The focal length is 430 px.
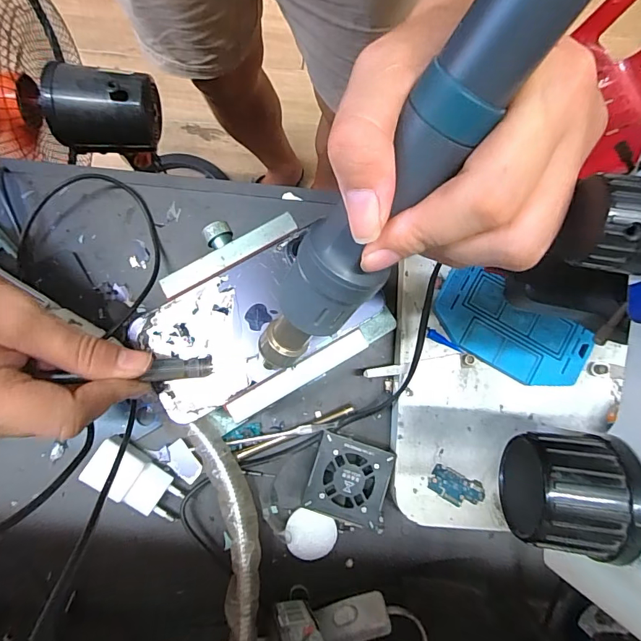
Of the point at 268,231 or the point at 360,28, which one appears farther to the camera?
the point at 360,28

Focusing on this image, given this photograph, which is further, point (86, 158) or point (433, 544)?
point (86, 158)

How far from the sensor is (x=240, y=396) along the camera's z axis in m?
0.271

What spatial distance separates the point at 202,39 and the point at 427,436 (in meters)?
0.573

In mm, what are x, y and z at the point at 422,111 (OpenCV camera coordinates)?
(33, -68, 138)

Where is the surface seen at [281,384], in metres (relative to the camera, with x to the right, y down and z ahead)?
(-0.025, 0.041, 0.275)

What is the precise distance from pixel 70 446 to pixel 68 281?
13.1 centimetres

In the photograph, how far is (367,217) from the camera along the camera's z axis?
0.494ft

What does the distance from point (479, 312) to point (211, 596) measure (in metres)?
0.302

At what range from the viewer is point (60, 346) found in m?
0.220

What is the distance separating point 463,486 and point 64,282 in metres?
0.349

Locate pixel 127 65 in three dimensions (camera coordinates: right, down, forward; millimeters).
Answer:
(-541, -716, 1195)

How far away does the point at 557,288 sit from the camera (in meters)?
0.219

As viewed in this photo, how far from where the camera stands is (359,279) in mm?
183

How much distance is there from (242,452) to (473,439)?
17.4 centimetres

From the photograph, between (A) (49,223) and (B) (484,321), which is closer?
(B) (484,321)

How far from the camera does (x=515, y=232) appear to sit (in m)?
0.143

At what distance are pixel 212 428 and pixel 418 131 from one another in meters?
0.254

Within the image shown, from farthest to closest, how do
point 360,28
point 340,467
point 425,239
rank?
point 360,28 > point 340,467 > point 425,239

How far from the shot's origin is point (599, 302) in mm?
220

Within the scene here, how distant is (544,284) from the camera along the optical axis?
0.717 feet

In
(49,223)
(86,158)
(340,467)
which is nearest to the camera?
(340,467)

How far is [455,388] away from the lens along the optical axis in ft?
1.062
